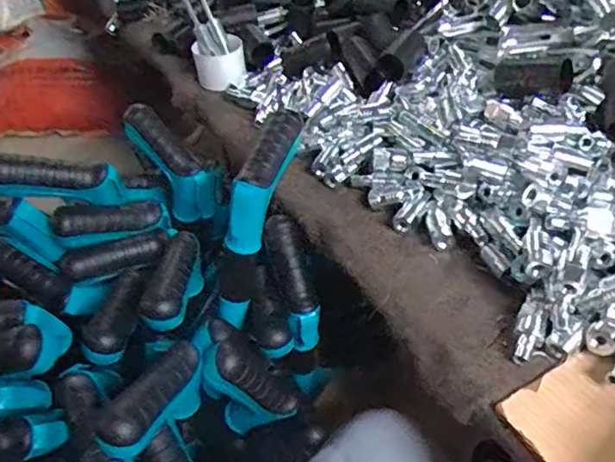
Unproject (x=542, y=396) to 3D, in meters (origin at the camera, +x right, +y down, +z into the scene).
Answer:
(0.162, 0.114, 0.387)

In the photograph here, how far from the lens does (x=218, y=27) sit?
29.97 inches

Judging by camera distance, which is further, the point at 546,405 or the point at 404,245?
the point at 404,245

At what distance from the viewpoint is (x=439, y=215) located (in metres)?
0.516

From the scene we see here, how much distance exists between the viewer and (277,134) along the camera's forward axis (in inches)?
20.82

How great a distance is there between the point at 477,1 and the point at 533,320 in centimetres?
40.0

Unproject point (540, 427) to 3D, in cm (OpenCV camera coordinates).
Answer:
(15.5, 13.0, 37.3)

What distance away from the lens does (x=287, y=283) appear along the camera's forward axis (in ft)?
1.797

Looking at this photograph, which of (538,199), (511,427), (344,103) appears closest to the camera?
(511,427)

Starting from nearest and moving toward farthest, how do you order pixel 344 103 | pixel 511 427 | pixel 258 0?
pixel 511 427 < pixel 344 103 < pixel 258 0

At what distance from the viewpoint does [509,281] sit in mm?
461

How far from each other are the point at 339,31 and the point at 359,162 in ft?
0.637

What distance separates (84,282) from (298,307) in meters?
0.223

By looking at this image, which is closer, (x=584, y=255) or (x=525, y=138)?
(x=584, y=255)

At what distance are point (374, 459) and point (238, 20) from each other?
58.2 centimetres

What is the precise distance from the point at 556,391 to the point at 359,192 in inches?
10.15

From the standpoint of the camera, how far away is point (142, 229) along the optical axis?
0.600 meters

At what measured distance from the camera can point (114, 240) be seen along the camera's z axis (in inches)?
23.31

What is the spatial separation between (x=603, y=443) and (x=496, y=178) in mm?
222

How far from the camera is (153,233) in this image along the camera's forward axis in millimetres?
601

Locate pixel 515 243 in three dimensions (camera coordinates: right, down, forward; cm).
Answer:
(16.9, 1.0, 45.9)

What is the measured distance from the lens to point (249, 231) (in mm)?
513

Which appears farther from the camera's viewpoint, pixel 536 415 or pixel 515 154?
pixel 515 154
